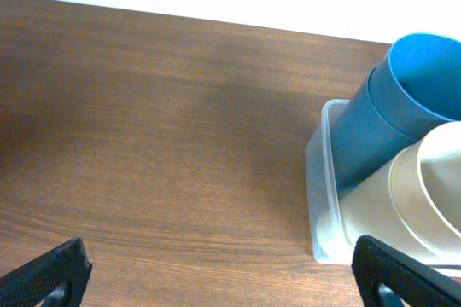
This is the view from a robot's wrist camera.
How far does the hand have to reach forward to get level with the blue cup at (432, 83)? -> The axial distance from the jaws to the blue cup at (432, 83) is 197 millimetres.
Gripper-to-blue cup at (432, 83) alignment offset, please. -> In its own frame, the gripper should go toward the blue cup at (432, 83) by 201 millimetres to the right and 17 millimetres up.
